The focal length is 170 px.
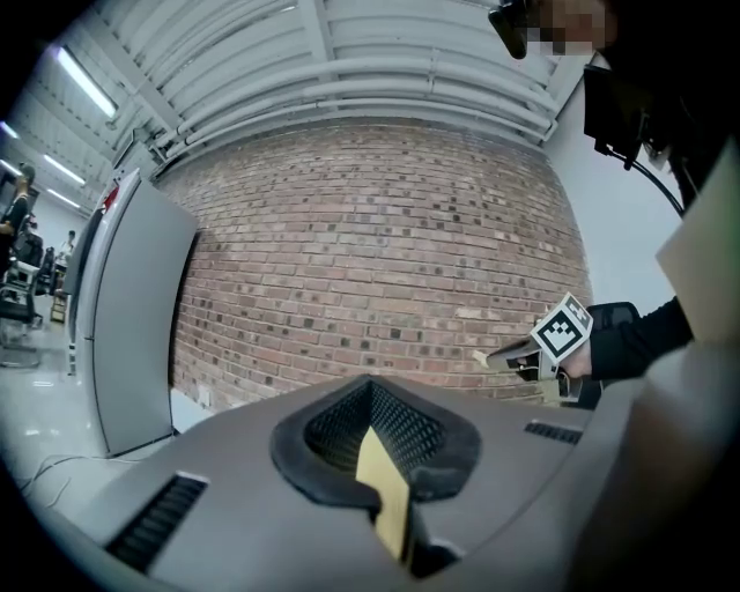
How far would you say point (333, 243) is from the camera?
0.813 m

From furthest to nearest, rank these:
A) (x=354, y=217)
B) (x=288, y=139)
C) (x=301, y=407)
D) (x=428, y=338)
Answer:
(x=288, y=139)
(x=354, y=217)
(x=428, y=338)
(x=301, y=407)

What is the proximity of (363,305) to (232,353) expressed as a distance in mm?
717

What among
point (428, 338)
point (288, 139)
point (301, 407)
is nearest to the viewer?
point (301, 407)

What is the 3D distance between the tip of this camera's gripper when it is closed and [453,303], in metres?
0.714

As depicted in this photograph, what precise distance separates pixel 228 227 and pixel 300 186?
527mm

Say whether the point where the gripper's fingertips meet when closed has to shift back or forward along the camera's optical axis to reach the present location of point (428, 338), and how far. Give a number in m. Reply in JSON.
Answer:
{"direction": "forward", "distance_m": 0.592}

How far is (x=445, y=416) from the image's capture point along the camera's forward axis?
6.2 cm

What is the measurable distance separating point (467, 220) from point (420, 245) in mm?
314

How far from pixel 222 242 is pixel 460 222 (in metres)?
1.376

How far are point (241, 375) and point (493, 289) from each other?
1295 millimetres

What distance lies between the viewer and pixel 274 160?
3.247 ft

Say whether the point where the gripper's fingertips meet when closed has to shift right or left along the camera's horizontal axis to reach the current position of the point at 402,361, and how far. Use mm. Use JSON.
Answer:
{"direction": "right", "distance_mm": 136}

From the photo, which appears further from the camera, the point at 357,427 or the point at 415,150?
the point at 415,150

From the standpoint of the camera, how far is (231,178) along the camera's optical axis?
0.999 meters

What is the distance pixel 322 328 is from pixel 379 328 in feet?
0.820

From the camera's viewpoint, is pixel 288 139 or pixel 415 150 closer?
pixel 415 150

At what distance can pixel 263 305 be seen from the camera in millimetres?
776

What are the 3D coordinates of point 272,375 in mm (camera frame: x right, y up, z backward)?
(-444, -379, -708)

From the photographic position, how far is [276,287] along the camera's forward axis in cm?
78.9

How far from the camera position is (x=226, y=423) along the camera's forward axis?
51mm

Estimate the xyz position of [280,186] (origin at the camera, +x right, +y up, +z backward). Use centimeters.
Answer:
(-54.5, 66.7, -92.1)

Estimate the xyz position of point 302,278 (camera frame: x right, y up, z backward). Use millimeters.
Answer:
(-308, 74, -788)

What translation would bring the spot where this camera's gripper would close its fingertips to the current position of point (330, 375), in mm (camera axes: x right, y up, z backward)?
(-170, -295, -586)

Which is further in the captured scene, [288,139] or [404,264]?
[288,139]

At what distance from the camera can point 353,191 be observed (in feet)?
2.851

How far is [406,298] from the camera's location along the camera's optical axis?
739 millimetres
